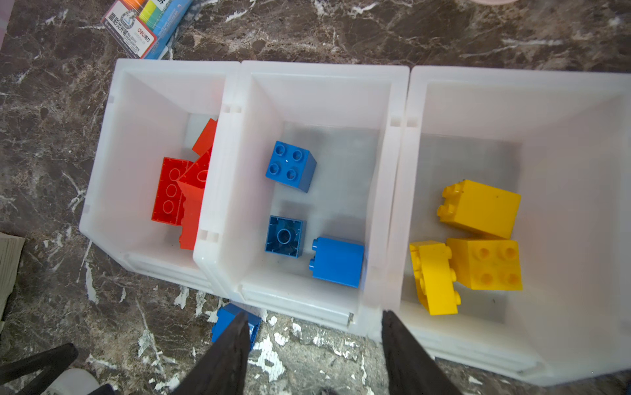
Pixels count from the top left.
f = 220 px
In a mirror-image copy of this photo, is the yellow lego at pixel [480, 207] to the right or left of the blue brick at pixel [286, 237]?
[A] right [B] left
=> [B] left
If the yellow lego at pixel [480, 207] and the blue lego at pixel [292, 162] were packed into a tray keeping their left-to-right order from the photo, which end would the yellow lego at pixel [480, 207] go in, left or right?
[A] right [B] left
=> [A] right
